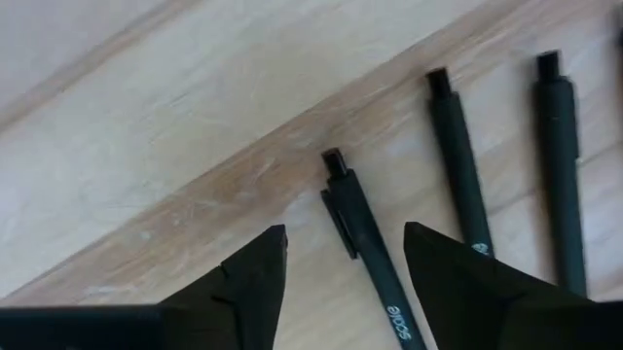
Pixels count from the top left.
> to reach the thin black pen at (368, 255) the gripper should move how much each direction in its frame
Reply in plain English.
Should be 1.0 cm to the right, 1.0 cm down and 0.2 cm forward.
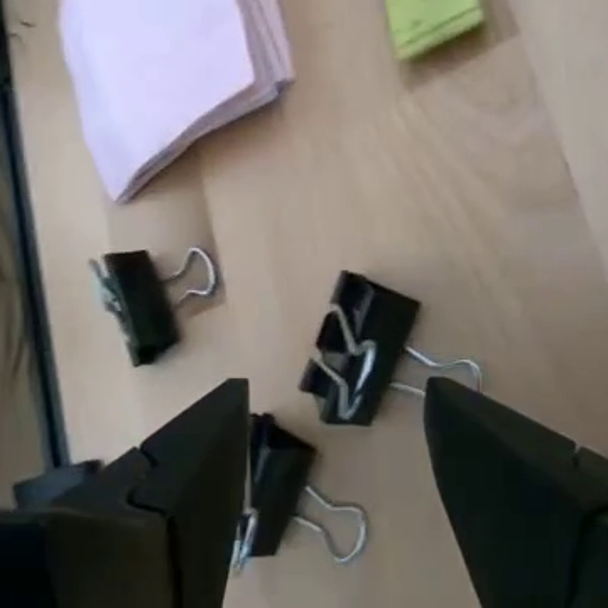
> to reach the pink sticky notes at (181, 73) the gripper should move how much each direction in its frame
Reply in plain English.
Should be 4.0 cm to the left, 6.4 cm up and 7.7 cm forward.
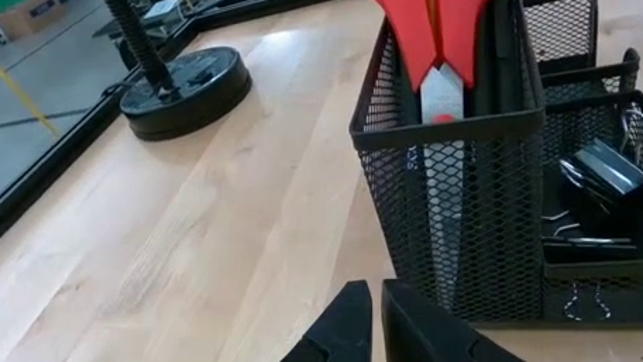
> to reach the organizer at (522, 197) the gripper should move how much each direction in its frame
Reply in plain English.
Should be 5.0 cm to the right, 1.2 cm up and 3.9 cm forward.
